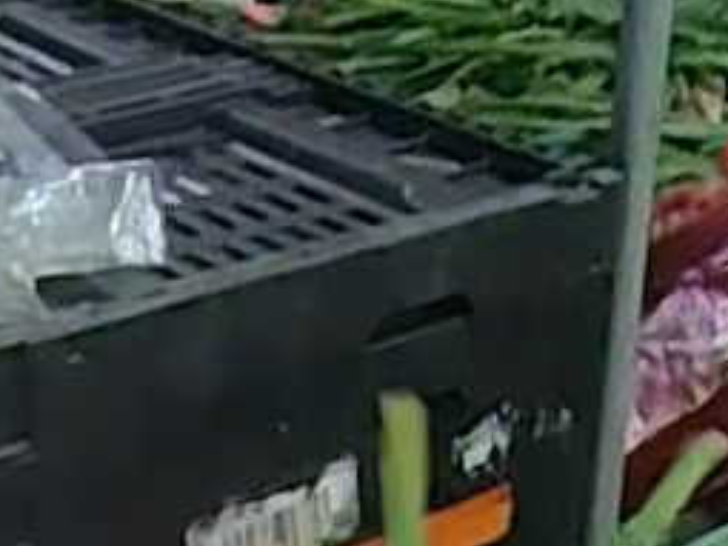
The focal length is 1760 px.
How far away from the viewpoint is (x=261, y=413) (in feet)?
1.858

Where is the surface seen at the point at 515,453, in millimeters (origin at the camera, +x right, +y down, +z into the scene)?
(56, 67, 652)

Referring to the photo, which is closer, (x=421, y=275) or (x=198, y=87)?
(x=421, y=275)

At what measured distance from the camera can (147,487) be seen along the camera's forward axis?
1.809ft

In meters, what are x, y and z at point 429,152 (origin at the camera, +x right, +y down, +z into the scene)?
(0.025, -0.045, 0.662)

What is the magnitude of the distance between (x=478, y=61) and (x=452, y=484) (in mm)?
390

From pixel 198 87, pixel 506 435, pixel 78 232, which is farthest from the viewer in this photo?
pixel 198 87

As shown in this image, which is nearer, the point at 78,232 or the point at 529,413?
the point at 78,232

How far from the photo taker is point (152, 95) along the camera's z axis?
0.723 meters

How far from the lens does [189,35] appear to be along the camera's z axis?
0.773m

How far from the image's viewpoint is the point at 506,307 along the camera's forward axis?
61.6 cm

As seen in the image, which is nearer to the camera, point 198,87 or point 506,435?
point 506,435

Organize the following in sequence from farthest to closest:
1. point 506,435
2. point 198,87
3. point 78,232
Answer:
point 198,87 > point 506,435 > point 78,232

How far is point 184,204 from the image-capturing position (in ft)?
2.098

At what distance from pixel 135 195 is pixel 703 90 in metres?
0.490

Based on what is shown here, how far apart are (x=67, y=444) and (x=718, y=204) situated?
0.476 metres

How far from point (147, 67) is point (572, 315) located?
0.747 feet

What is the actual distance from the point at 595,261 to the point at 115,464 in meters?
0.193

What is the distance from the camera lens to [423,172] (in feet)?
2.134

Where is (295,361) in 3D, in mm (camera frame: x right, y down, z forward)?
(-22, 29, 567)

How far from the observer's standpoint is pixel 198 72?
2.417ft

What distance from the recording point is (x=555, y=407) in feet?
2.160

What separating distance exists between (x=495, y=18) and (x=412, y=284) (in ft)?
1.411
